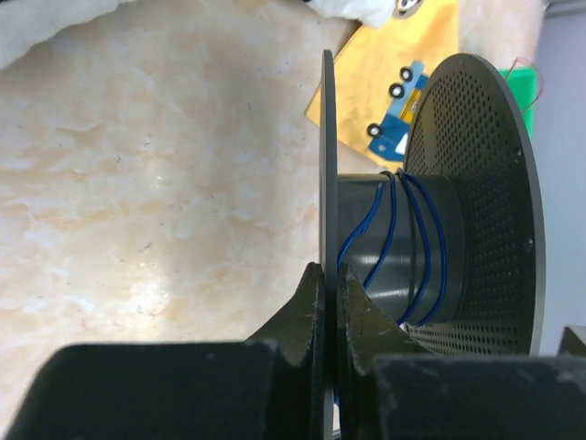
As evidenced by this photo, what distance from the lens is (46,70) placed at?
264 mm

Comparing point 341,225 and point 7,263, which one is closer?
point 341,225

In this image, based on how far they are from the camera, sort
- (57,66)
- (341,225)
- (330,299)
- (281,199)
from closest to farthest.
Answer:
(330,299) → (341,225) → (57,66) → (281,199)

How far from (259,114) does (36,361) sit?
25.3 centimetres

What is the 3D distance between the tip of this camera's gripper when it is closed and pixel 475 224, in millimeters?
63

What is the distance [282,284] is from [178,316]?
4.28 inches

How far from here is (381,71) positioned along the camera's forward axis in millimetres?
411

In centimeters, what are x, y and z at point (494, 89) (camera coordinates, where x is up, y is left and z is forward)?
(5.1, -7.9, 14.6)

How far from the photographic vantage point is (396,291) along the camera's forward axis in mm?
173

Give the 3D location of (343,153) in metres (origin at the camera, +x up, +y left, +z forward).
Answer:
(0.072, -0.056, 0.428)

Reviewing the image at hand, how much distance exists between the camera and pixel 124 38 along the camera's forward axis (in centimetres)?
28.5

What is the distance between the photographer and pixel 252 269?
0.39 metres

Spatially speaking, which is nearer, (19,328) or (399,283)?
(399,283)

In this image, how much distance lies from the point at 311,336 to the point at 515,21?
2.329 feet

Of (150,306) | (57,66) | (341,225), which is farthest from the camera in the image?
(150,306)

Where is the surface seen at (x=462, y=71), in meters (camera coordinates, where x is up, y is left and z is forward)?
(0.068, -0.078, 0.175)

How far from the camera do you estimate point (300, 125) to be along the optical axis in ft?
1.27

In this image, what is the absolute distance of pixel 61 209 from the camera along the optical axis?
0.28 metres

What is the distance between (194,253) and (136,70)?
14.9cm

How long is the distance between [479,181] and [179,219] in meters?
0.25

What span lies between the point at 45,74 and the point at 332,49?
0.807ft

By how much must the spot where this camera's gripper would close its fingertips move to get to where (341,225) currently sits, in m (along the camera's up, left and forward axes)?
(0.017, -0.006, 0.023)

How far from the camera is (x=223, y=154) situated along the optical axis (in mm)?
346

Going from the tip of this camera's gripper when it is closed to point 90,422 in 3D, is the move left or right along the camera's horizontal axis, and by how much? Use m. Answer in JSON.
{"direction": "left", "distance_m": 0.031}

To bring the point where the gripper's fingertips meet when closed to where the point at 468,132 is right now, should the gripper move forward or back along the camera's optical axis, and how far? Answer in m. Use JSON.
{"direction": "forward", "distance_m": 0.019}

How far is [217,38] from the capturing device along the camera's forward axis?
12.71 inches

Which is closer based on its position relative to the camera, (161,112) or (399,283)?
(399,283)
